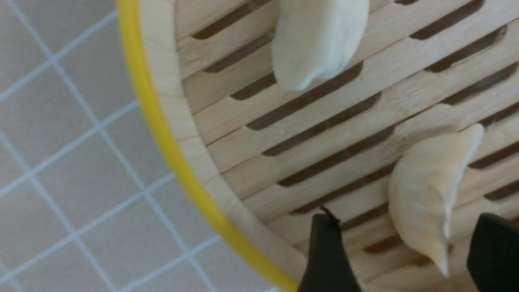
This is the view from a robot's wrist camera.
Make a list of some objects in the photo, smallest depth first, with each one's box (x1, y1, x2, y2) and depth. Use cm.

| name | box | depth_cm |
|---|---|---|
| white dumpling | [271, 0, 369, 91] | 12.8 |
| white dumpling | [388, 124, 484, 276] | 13.5 |
| bamboo steamer basket | [118, 0, 519, 292] | 14.7 |

